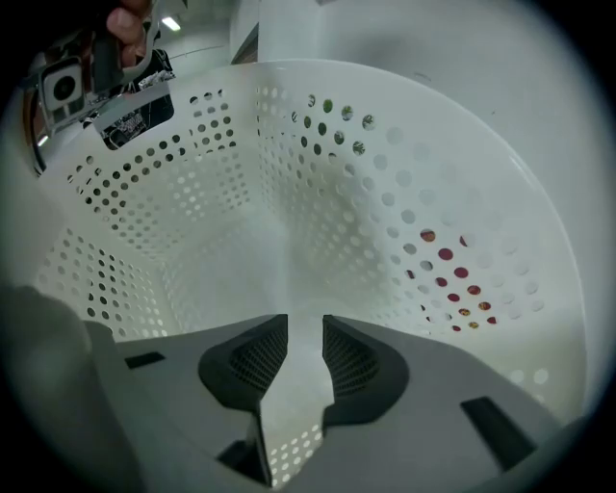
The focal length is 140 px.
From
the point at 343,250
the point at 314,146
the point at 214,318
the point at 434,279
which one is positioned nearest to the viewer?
the point at 434,279

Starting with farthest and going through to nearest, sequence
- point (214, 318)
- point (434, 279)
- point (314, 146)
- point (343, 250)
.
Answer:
point (214, 318)
point (343, 250)
point (314, 146)
point (434, 279)

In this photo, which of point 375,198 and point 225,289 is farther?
point 225,289

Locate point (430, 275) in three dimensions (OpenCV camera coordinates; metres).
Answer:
(0.082, 0.021, 0.076)

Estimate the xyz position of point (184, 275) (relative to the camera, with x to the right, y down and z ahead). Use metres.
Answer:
(-0.182, 0.049, 0.177)

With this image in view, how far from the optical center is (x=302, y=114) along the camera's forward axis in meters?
0.087

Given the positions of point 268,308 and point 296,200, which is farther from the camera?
point 268,308

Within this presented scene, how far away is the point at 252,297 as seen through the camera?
0.602 feet

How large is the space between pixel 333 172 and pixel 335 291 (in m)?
0.150

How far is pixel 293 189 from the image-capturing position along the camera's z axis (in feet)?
0.487

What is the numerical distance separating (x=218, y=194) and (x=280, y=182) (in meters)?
0.099

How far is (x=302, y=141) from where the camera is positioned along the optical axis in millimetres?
103

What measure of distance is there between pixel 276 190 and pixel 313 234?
7.6 centimetres

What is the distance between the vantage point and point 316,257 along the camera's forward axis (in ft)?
0.606

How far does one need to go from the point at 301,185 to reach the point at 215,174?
0.123 m

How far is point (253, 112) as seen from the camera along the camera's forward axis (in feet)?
0.404

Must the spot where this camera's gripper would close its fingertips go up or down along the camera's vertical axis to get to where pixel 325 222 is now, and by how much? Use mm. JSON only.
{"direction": "up", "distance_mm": 72}

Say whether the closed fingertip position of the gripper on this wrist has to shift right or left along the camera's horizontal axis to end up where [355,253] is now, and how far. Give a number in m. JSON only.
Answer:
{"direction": "right", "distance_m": 0.052}

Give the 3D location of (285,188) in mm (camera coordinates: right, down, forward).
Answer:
(-23, -63, 159)

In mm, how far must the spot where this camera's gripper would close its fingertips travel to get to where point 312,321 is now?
92

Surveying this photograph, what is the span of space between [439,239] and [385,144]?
0.059m

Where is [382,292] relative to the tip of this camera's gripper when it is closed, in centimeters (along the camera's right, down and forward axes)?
(7.8, -0.7, 1.5)

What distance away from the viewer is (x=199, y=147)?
0.125 metres

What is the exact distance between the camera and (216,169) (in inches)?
6.25

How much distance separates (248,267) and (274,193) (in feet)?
0.361

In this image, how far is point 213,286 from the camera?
0.180m

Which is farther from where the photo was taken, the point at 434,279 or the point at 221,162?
the point at 221,162
